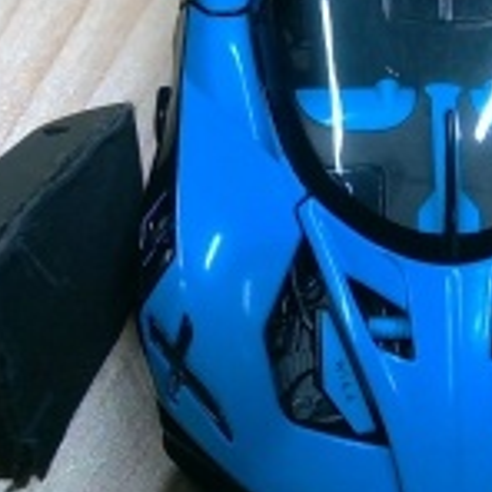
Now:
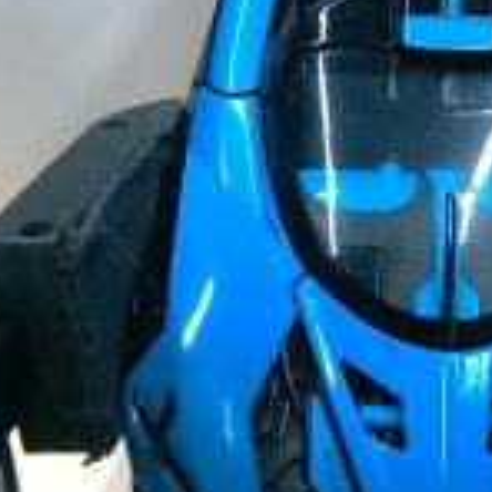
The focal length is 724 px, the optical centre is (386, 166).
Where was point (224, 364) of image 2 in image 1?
moved
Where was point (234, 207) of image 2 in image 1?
moved
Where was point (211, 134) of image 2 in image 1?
moved
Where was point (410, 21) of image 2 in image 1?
moved
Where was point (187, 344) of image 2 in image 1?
moved
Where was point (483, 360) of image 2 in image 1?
moved
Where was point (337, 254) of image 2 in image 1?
moved
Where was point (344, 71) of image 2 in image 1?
moved
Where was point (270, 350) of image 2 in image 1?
moved
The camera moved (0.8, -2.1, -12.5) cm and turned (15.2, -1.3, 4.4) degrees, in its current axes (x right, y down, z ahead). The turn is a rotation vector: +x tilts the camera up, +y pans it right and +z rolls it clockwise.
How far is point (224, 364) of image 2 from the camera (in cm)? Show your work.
In image 1: it moved, so can't triangulate
Depth ≈ 7.6 cm
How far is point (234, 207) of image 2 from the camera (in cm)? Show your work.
In image 1: it moved, so can't triangulate
Depth ≈ 8.1 cm
